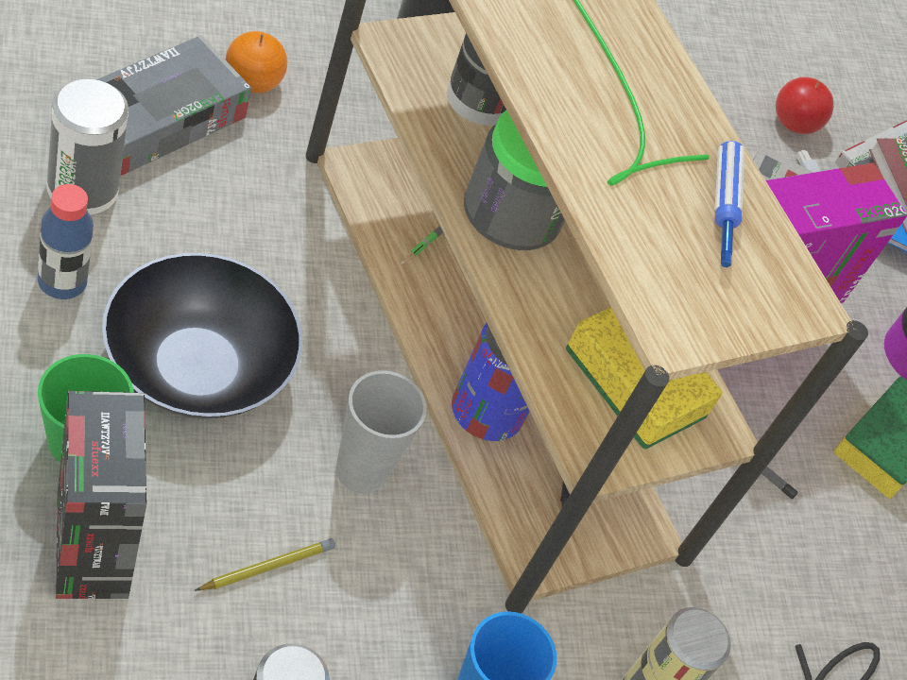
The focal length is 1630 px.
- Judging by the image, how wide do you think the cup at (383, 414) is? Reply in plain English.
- Roughly 0.06 m.
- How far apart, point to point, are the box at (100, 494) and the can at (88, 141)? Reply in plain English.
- The distance is about 0.39 m.
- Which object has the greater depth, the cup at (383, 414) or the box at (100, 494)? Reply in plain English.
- I'd go with the cup.
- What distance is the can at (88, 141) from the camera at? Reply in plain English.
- The camera is 1.44 m from the can at (88, 141).
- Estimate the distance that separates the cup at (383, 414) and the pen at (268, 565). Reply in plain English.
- They're about 0.16 m apart.
